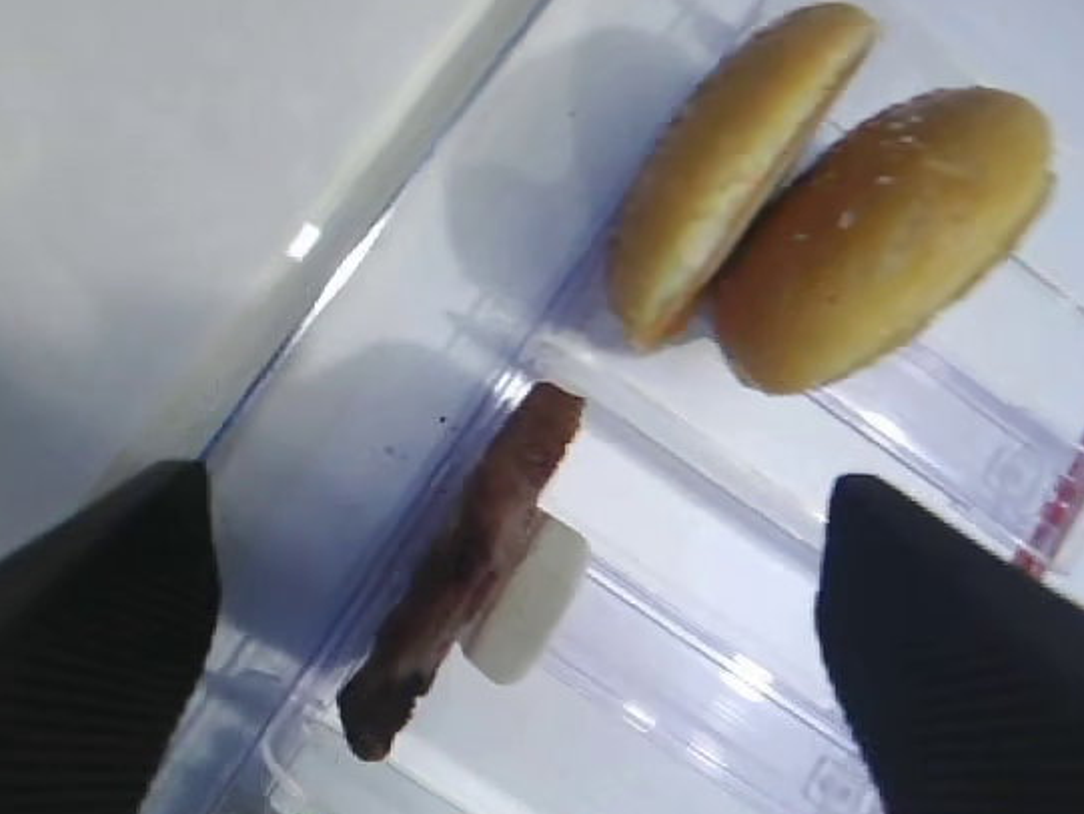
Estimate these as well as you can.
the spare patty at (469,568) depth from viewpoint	0.19 meters
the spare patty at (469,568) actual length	0.09 meters
